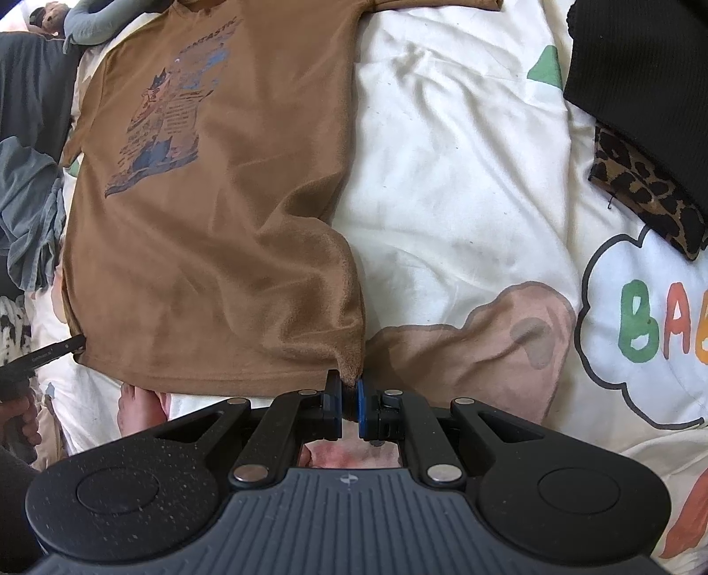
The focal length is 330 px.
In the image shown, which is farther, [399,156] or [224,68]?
[224,68]

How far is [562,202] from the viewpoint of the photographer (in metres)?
0.15

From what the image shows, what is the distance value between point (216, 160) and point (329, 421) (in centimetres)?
26.2

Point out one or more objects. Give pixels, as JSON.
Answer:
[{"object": "black garment", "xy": [642, 67]}]

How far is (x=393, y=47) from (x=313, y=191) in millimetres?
154

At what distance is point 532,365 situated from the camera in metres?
0.16

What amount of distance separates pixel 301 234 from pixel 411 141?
0.10 metres

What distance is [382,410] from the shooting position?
0.10 m

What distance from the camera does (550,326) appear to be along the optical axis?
152mm

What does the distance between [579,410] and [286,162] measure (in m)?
0.26

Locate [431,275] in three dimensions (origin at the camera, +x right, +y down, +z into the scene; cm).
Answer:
(4.7, -1.3, 18.3)

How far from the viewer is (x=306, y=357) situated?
178mm

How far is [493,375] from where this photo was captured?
0.17 metres

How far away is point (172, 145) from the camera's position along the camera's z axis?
0.30 m

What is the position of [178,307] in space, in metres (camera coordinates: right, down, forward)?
(-0.148, 0.008, 0.256)

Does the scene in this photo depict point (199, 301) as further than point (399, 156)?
Yes

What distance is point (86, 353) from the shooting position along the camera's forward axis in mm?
326

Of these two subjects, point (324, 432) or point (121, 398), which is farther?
point (121, 398)
